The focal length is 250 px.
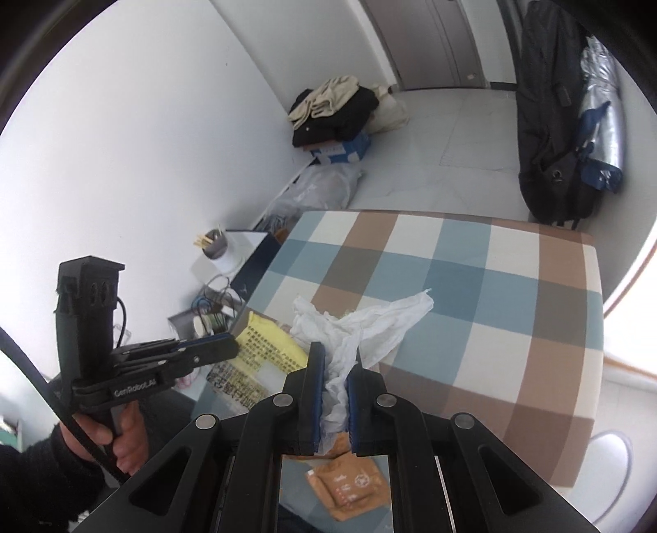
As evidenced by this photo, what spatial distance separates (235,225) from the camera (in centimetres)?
112.4

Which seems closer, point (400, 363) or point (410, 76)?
point (400, 363)

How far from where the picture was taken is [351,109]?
1005mm

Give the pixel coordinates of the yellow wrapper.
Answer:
[267,344]

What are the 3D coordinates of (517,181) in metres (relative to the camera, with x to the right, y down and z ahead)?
(0.759, -0.428, 0.784)

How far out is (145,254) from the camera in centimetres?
81.8

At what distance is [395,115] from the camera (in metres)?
1.300

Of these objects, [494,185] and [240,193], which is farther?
[240,193]

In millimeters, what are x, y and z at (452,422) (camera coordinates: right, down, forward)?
(37, 43, 64)

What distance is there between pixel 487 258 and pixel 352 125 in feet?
3.557

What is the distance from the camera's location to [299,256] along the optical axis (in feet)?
1.216

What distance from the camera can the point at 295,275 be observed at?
1.156ft

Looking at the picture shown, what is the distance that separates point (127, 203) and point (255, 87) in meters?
0.824

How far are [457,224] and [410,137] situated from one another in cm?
130.0

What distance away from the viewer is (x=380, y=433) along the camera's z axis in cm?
6.9

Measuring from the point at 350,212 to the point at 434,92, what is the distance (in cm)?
218.2

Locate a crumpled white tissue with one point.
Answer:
(365, 324)

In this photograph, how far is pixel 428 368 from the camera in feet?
0.703

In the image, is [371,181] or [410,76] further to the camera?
[410,76]
